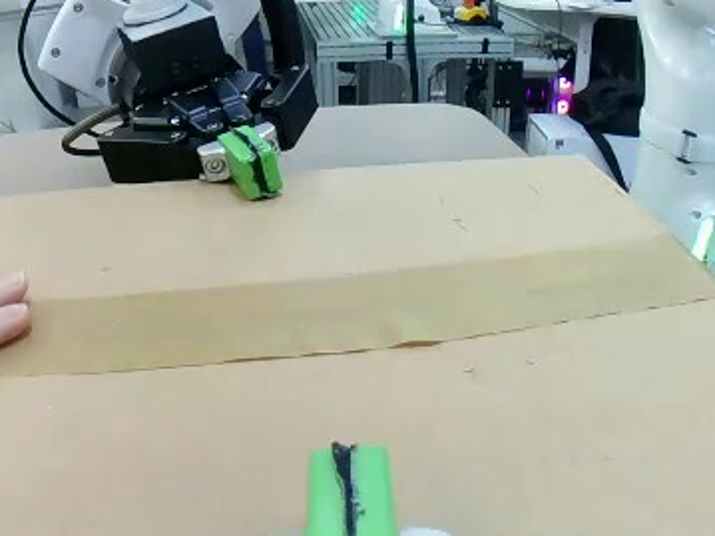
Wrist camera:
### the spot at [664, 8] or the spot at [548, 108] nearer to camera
spot at [664, 8]

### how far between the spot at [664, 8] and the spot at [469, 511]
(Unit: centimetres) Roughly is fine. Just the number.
64

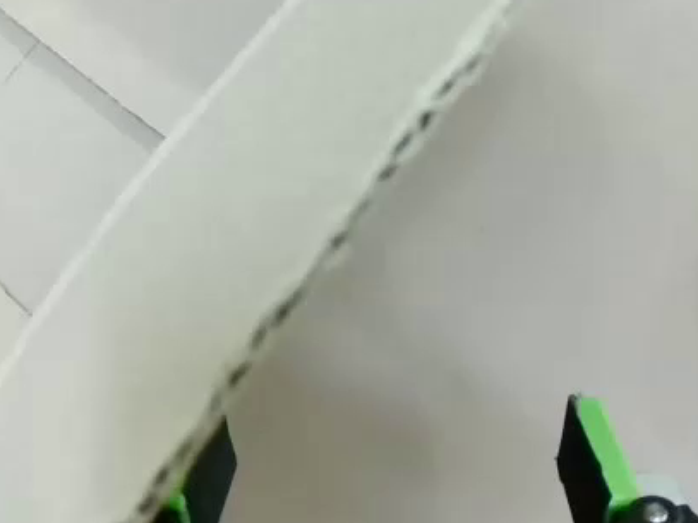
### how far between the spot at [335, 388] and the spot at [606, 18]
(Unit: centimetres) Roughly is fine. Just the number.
23

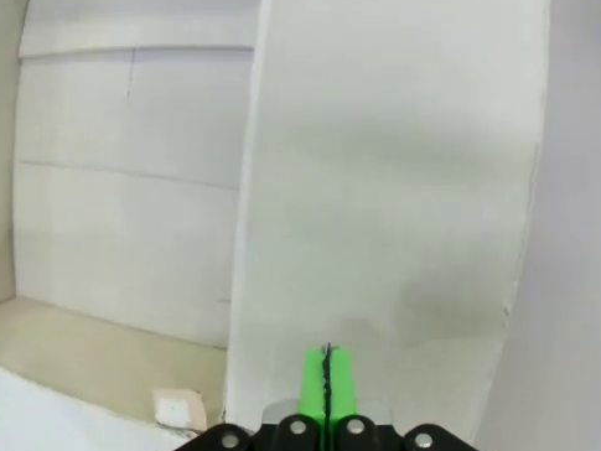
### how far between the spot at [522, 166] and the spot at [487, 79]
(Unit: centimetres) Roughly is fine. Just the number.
4

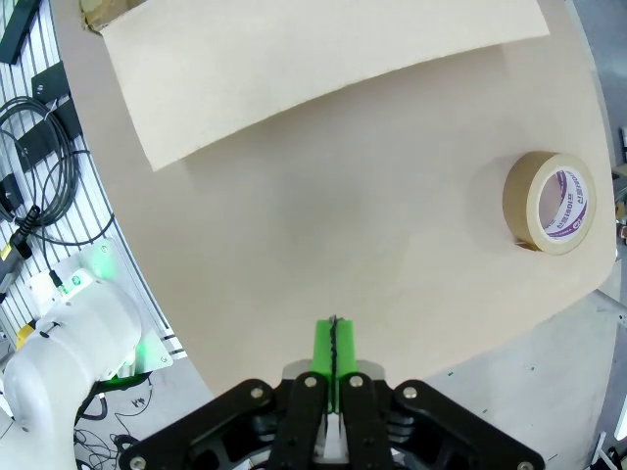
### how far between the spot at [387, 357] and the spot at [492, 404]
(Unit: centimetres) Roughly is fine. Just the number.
163

